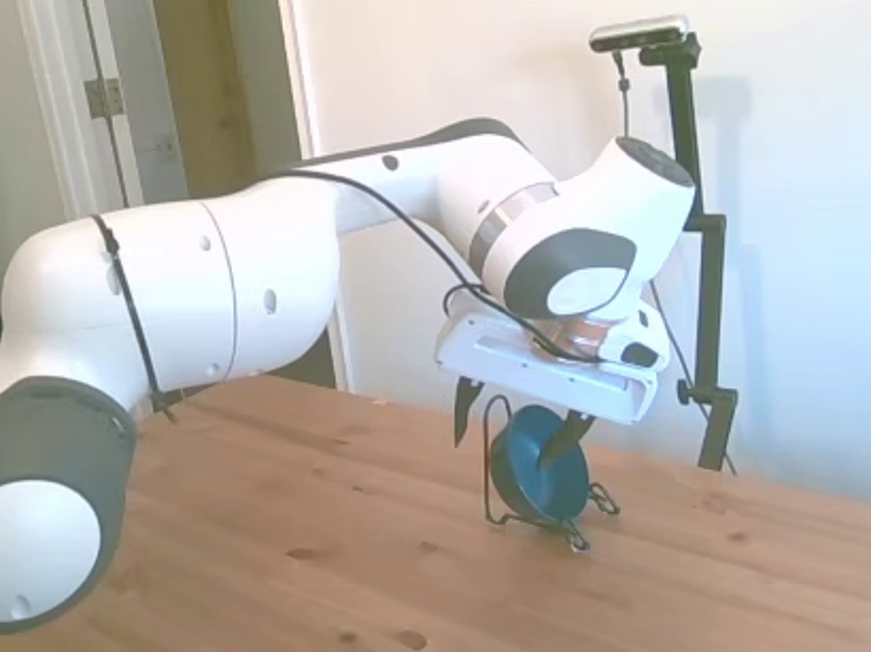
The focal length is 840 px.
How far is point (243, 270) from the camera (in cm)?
45.2
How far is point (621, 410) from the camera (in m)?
0.754
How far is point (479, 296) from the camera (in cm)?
72.7
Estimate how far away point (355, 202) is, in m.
0.604
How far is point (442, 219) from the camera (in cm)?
64.3
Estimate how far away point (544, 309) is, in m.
0.595
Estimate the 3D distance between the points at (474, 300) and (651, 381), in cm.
16.5
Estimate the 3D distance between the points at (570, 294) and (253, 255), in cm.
24.9
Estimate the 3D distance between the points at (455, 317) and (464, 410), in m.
0.114
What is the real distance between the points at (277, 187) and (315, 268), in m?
0.069
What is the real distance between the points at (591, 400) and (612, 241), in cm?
21.1
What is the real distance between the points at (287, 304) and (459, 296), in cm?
29.2
